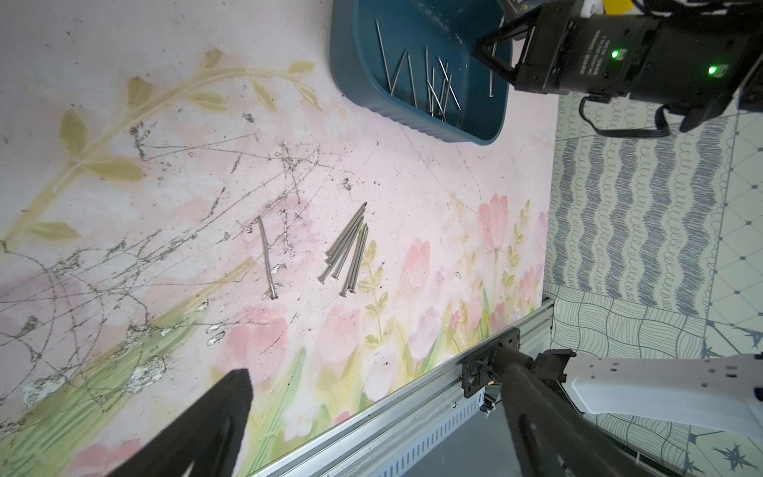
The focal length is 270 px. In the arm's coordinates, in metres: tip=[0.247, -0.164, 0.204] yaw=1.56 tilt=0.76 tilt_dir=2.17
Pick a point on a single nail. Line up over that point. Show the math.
Single nail: at (266, 257)
Spot straight below the gripper: (249, 280)
Error right in the picture: about 0.015 m
Error up in the picture: about 0.018 m
Picture right, in the arm's axes = (cos(yaw), sin(yaw)) = (cos(1.56), sin(1.56)) = (0.011, 1.000)
Picture up, in the arm's axes = (-sin(yaw), cos(yaw)) = (-1.000, 0.011)
Move = error right * picture right + error up * picture up = 0.015 * (0.011, 1.000) + 0.018 * (-1.000, 0.011) = (-0.018, 0.015) m
Goal = tip + move = (0.247, -0.164) + (-0.018, 0.015) = (0.229, -0.149) m
Distance to move = sqrt((-0.018)^2 + 0.015^2) = 0.023 m
Already lined up (within 0.02 m)? 0.023 >= 0.02, so no
